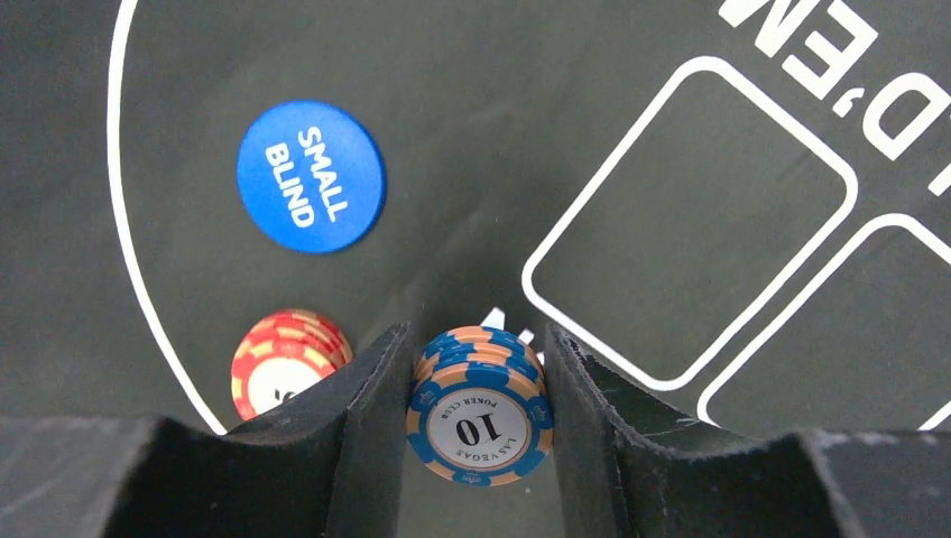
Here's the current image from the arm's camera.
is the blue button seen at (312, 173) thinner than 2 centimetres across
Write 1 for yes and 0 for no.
0
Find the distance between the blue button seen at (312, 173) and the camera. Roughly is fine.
16 centimetres
